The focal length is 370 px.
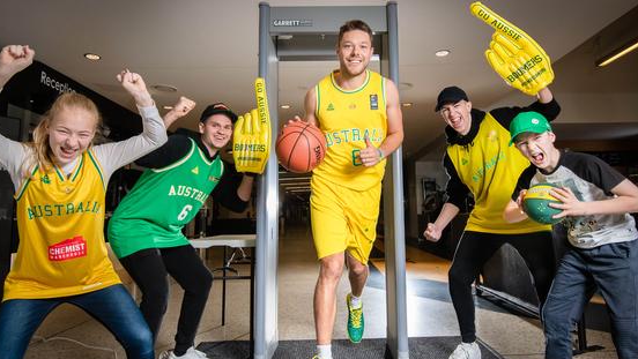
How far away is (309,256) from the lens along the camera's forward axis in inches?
369

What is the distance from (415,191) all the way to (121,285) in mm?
14832

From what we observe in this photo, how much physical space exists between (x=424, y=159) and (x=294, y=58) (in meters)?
13.0

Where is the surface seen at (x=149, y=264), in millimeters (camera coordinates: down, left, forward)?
(464, 918, 2072)

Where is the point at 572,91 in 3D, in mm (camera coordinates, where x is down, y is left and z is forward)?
(-1859, -5372, 7706)

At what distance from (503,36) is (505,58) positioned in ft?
0.44

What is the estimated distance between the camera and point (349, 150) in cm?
209

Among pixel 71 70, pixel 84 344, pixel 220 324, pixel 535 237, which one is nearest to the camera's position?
pixel 535 237

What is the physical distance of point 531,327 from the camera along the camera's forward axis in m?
3.16

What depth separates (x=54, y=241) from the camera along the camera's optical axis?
4.96 ft

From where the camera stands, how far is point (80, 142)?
5.11ft

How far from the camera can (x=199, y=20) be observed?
414 centimetres

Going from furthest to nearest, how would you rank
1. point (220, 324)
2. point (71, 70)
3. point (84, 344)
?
point (71, 70) > point (220, 324) > point (84, 344)

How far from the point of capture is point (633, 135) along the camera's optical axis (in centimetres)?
962

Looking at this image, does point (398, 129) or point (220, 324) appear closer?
point (398, 129)

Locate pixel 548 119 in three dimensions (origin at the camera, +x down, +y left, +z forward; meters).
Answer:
(-0.33, -1.27, 2.02)

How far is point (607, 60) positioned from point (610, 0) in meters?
2.15

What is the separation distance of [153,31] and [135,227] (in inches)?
126

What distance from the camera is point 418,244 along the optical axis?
12.8 meters

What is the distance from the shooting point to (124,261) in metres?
2.09

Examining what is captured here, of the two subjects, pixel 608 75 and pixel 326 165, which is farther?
pixel 608 75

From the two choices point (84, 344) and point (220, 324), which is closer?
point (84, 344)

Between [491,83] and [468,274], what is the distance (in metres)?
5.03
